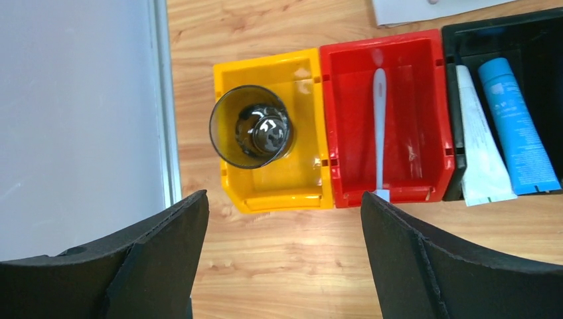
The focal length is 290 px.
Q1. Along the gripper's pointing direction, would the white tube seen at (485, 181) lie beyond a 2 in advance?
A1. yes

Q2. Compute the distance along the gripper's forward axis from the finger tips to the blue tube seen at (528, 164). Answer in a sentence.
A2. The forward offset of the blue tube seen at (528, 164) from the gripper's fingertips along the gripper's axis is 4.0 in.

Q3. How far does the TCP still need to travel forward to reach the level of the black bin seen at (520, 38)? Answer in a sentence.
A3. The black bin seen at (520, 38) lies ahead of the gripper tips, along the gripper axis, by 8.2 in.

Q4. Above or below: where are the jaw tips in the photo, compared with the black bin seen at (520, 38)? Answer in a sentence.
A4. The jaw tips appear below the black bin seen at (520, 38) in the photo.

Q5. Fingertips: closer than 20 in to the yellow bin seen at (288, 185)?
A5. yes

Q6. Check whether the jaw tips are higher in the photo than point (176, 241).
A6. Yes.

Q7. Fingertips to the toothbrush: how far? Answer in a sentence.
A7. From the fingertips, the distance to the toothbrush comes to 10.3 in.

